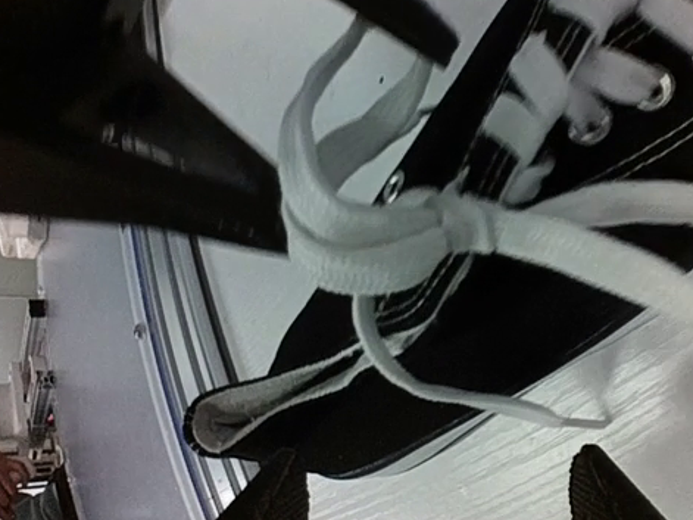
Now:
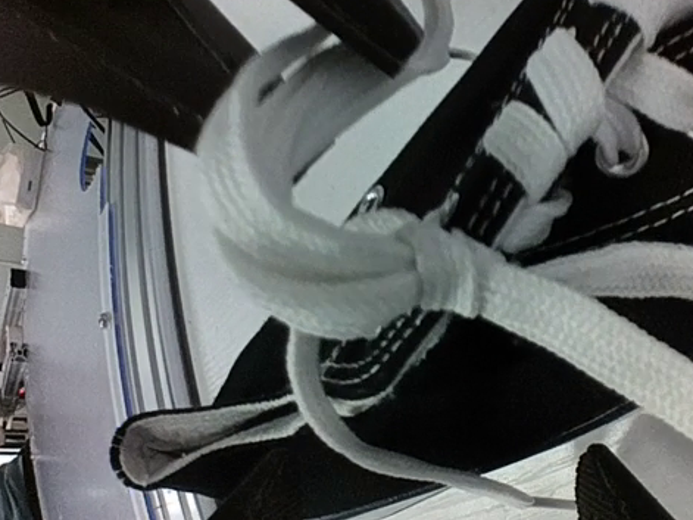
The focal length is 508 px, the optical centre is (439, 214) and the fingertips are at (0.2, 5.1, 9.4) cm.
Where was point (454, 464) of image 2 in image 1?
[491, 390]
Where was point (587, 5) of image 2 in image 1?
[552, 12]
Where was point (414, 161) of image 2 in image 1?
[425, 150]
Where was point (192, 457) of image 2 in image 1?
[258, 421]
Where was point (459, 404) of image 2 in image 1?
[483, 336]
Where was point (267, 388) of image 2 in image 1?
[316, 352]
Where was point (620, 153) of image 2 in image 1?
[588, 125]
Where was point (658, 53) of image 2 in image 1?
[610, 45]
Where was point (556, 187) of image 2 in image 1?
[541, 155]
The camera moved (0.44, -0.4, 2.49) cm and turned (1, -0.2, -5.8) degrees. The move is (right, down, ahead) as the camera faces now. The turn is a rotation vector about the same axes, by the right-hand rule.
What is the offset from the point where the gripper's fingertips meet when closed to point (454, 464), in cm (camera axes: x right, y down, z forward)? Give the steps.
In image 1: (491, 390)
Lens distortion: too large to triangulate
Estimated depth ≈ 9.5 cm
Right of the camera ≈ 0.3 cm
Down from the camera ≈ 5.1 cm
From the fingertips = (right, down, depth) - fingertips = (0.3, 5.1, 9.5) - (0.2, 5.1, 9.4) = (0.1, 0.0, 0.1) cm
Between the fingers? yes
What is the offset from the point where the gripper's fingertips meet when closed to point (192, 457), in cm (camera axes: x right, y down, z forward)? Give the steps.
In image 1: (258, 421)
Lens distortion: too large to triangulate
Estimated depth ≈ 10.9 cm
Right of the camera ≈ -6.3 cm
Down from the camera ≈ 6.2 cm
From the fingertips = (right, down, depth) - fingertips = (-6.3, 6.2, 10.9) - (0.2, 5.1, 9.4) = (-6.5, 1.1, 1.5) cm
Between the fingers? no
